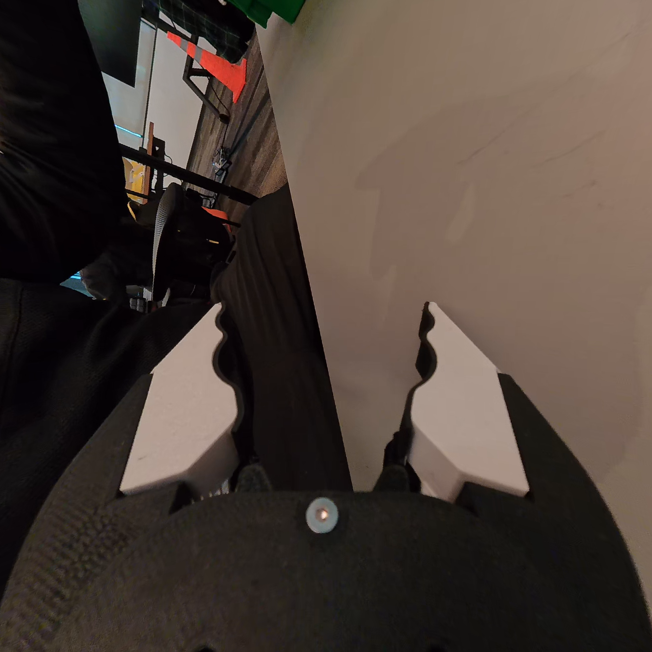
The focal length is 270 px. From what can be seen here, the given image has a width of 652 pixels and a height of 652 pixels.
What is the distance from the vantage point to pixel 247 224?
0.41 m

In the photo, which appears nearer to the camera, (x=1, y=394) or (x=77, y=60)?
(x=1, y=394)

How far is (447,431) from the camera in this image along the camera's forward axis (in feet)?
0.23

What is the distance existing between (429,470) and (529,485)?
0.02 m

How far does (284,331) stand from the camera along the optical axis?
0.29 meters

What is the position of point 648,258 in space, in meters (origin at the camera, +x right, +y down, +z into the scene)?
(0.104, -0.022, 0.088)

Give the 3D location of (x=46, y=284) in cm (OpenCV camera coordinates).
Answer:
(-33.6, -5.0, 32.9)

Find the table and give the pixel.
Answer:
(458, 141)

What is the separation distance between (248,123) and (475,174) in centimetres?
325.3

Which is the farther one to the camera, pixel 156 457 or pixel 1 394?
pixel 1 394

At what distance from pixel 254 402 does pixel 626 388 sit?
297 millimetres

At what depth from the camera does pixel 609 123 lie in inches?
3.87

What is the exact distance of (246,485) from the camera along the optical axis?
5.7 centimetres

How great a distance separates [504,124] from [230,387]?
0.16 metres

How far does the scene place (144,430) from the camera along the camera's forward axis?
68 millimetres

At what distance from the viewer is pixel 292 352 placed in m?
0.27

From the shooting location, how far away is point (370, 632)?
0.04m

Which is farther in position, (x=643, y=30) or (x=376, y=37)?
(x=376, y=37)
